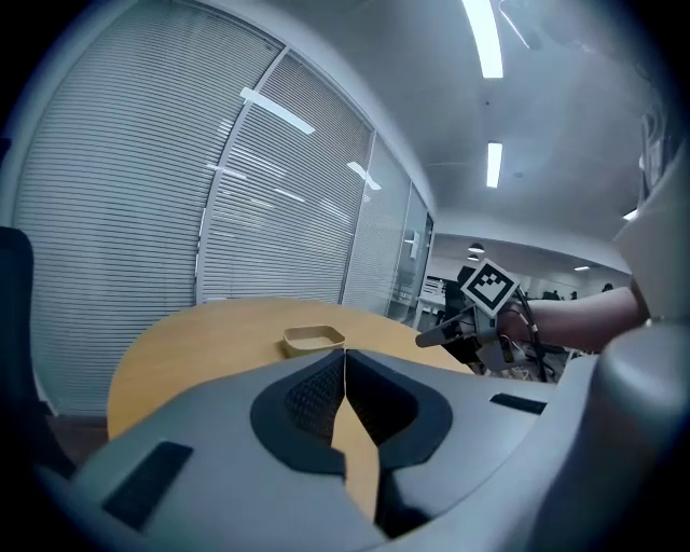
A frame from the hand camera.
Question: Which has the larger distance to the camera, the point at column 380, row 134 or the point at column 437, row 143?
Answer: point at column 437, row 143

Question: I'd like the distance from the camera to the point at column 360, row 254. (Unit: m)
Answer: 1.68

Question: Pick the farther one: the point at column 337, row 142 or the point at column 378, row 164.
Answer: point at column 378, row 164

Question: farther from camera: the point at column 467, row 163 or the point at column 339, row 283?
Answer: point at column 467, row 163

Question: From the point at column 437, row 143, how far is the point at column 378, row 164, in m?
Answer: 1.58

